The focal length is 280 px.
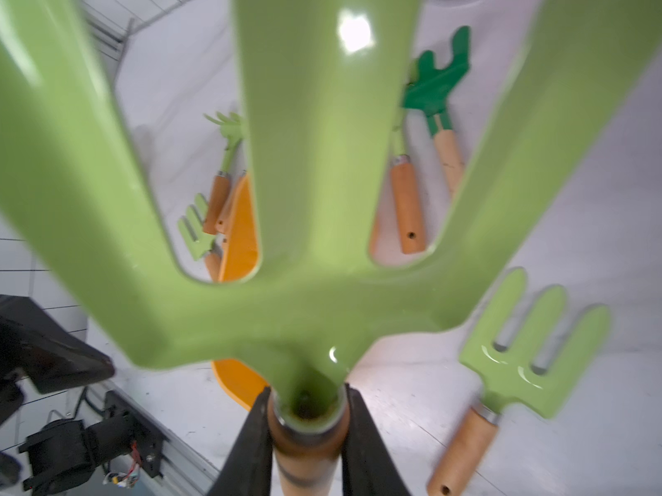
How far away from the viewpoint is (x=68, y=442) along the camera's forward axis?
369mm

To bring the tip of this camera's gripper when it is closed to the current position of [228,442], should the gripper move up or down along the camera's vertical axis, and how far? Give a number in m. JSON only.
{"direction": "down", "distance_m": 0.205}

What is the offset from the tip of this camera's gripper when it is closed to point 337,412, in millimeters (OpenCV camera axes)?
(8, -17, -35)

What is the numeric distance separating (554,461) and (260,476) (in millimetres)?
265

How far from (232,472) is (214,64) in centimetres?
55.1

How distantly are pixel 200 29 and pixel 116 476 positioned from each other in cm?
76.7

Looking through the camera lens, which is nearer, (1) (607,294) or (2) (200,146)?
(1) (607,294)

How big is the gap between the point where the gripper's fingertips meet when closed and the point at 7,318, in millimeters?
196

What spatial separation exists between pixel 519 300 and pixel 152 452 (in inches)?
22.42

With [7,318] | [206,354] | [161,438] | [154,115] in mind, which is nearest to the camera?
[206,354]

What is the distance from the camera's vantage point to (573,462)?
0.22m

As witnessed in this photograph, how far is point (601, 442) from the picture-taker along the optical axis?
212 mm

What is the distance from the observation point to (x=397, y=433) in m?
0.28

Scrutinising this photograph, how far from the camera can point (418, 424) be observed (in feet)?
0.88

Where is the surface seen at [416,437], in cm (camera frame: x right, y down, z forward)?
(8.0, 16.7, 26.9)

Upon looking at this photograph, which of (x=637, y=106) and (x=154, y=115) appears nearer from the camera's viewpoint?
(x=637, y=106)

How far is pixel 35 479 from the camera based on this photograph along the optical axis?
0.35 metres

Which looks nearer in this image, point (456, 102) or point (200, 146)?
point (456, 102)

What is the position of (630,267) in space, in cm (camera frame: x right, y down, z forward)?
(21.0, 1.3, 21.2)

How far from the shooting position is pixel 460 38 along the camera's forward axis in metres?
0.27

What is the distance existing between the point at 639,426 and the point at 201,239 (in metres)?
0.50

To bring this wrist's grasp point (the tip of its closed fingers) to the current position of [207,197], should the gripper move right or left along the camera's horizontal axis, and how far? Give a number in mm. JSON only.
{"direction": "left", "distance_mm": 197}

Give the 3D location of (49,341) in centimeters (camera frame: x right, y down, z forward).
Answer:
(-17.8, 5.5, 16.2)

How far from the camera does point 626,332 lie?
21.1cm

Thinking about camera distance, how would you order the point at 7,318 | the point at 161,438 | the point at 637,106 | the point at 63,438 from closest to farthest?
1. the point at 7,318
2. the point at 637,106
3. the point at 63,438
4. the point at 161,438

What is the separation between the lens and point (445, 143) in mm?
256

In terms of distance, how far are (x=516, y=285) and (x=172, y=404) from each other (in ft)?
1.68
